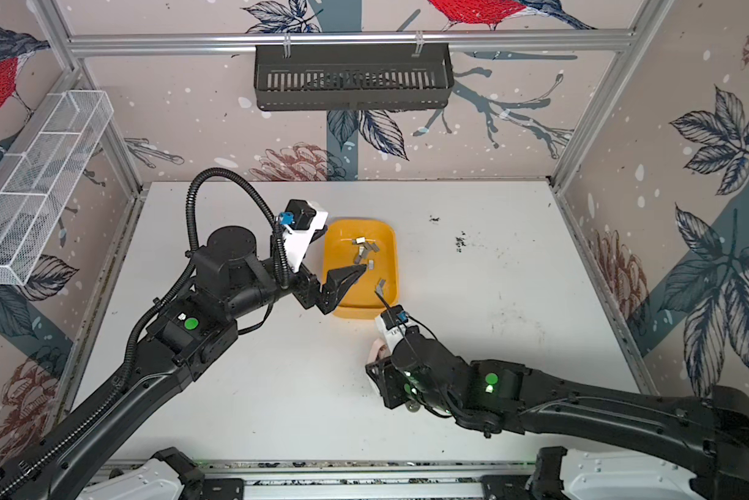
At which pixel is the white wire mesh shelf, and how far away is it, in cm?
(71, 121), 92.9 cm
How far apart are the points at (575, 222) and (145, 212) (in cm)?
115.5
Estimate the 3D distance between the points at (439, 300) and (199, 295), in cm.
62.6
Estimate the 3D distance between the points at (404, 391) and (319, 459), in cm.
26.0
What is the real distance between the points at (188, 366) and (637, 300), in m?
0.952
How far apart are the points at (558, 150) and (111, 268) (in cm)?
121.8
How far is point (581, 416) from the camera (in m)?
0.499
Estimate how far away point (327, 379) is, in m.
0.891
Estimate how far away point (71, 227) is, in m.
0.984
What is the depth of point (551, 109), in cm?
108.7
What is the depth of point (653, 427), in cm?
45.5
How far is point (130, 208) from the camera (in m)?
1.261
